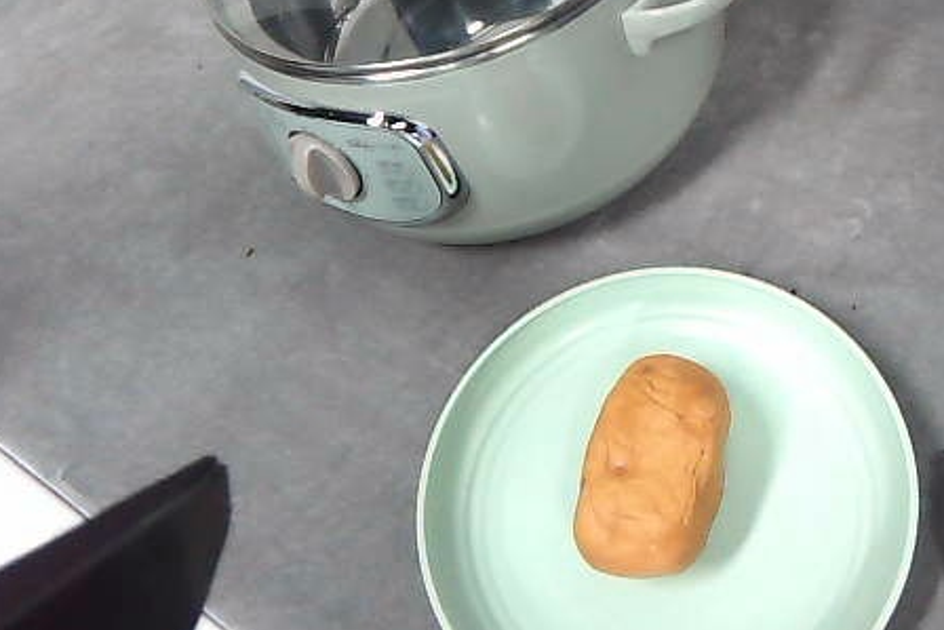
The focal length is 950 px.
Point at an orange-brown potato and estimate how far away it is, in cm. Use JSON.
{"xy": [652, 485], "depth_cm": 34.8}
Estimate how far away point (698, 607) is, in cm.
36.7
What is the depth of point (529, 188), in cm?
43.3
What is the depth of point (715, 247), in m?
0.47
